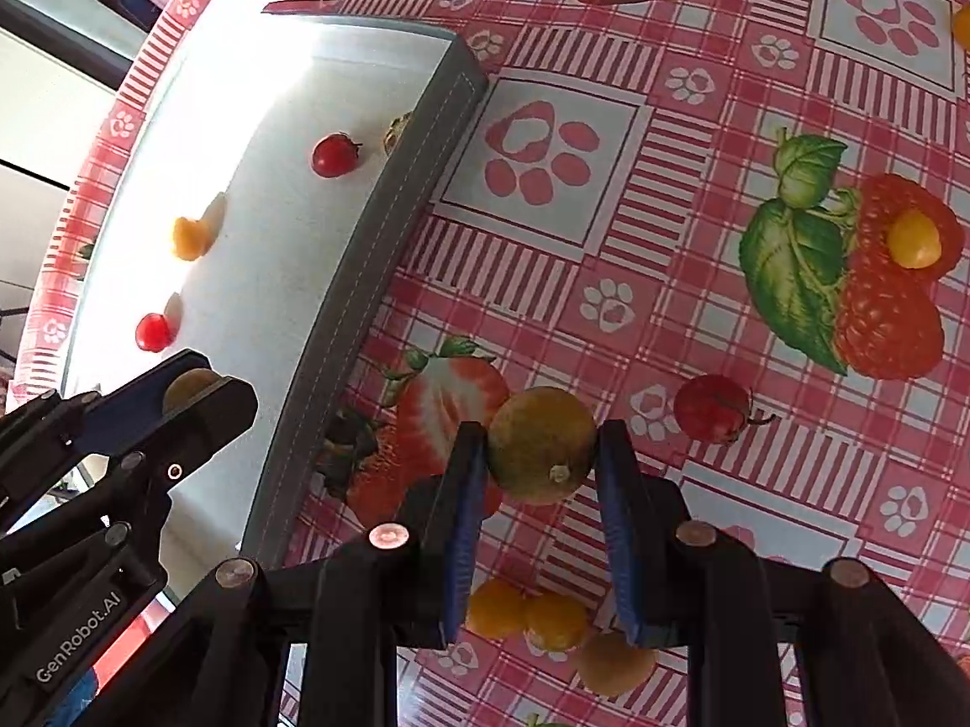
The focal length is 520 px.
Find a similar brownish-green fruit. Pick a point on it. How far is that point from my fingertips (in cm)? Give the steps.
Where the fingertips would meet: at (542, 451), depth ≈ 12.9 cm
Similar brownish-green fruit: at (542, 445), depth ≈ 10.6 cm
Ahead = object depth - fingertip depth = 10.6 - 12.9 = -2.3 cm
Right of the fingertips ≈ 0.0 cm
Down from the fingertips ≈ -0.8 cm
Distance = sqrt(ahead^2 + right^2 + down^2) = sqrt((-2.3)^2 + 0.0^2 + (-0.8)^2) = 2.4 cm
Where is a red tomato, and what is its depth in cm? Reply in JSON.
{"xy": [711, 409], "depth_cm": 14.6}
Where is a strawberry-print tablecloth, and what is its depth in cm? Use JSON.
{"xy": [803, 86], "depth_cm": 16.8}
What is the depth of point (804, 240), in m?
0.160
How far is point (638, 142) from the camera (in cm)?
18.4
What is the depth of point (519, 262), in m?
0.189
